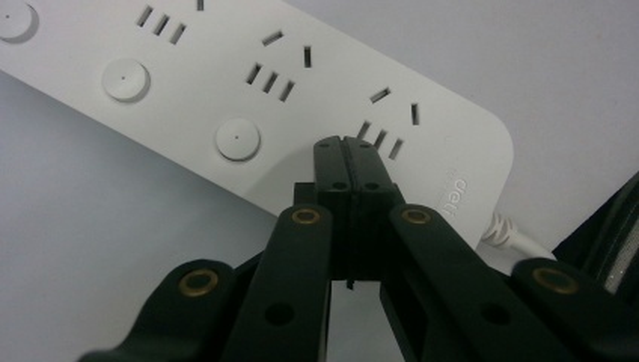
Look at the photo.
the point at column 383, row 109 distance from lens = 11.4 cm.
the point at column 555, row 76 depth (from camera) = 15.1 cm.
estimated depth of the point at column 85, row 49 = 10.9 cm.
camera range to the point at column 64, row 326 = 13.1 cm.
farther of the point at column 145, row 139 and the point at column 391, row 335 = The point at column 391, row 335.
